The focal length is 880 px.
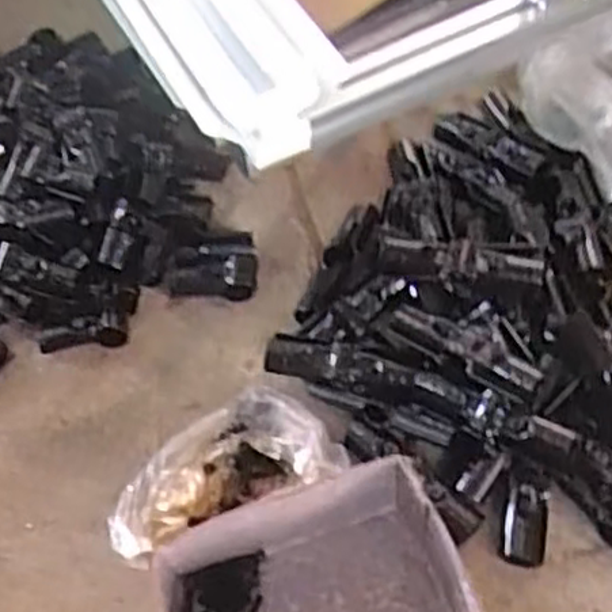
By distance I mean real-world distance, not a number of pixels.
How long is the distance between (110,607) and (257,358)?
0.821 ft

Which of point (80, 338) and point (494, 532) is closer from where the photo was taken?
point (494, 532)

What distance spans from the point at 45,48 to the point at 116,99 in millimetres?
175

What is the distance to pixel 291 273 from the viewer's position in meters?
0.837

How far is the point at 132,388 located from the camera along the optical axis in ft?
2.561

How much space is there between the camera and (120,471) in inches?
28.67

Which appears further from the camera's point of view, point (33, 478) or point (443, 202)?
point (443, 202)

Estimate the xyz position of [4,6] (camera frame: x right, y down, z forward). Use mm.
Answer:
(-414, -408, 1225)

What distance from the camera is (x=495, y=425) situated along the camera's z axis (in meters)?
0.688

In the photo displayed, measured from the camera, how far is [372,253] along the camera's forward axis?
80.0cm

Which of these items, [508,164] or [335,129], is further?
[508,164]

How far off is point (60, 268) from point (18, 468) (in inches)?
7.46

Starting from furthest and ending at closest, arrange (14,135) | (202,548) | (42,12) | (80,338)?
(42,12) → (14,135) → (80,338) → (202,548)

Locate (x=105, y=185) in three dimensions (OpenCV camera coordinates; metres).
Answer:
(-0.199, -0.118, 0.871)

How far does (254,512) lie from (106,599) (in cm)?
15.3

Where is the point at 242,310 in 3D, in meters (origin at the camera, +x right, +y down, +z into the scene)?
(-0.060, 0.005, 0.823)

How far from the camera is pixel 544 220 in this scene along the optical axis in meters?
0.838

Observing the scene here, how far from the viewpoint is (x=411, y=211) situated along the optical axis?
0.832 m

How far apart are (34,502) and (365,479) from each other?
0.289m

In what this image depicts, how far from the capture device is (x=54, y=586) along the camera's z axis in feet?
2.210

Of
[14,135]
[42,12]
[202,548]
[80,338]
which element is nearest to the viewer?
[202,548]

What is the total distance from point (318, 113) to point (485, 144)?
22.6 cm

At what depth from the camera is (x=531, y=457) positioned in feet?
2.244
